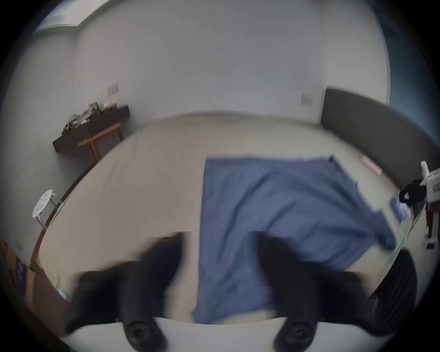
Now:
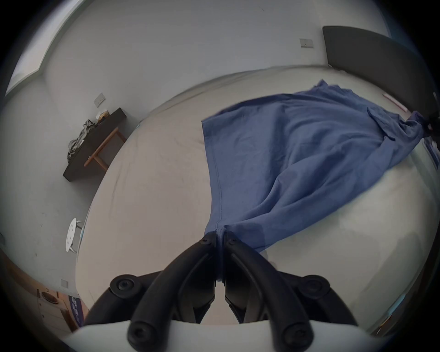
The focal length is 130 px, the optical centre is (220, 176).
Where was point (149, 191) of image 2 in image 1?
[142, 195]
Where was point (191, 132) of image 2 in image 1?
[186, 159]
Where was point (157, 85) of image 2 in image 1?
[168, 100]
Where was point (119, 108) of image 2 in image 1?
[127, 106]
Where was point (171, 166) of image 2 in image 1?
[164, 181]
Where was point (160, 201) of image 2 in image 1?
[151, 205]
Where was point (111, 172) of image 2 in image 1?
[105, 164]
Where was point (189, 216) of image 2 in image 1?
[172, 222]
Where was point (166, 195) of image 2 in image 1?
[156, 203]
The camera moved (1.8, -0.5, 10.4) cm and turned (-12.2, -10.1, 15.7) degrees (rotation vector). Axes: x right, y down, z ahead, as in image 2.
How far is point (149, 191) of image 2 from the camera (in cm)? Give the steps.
Same point in image 1: (142, 195)
Lens distortion: too large to triangulate
Depth ≈ 29.6 cm
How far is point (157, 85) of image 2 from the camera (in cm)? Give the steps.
Same point in image 1: (168, 100)
Lens distortion: too large to triangulate
Depth ≈ 91.6 cm
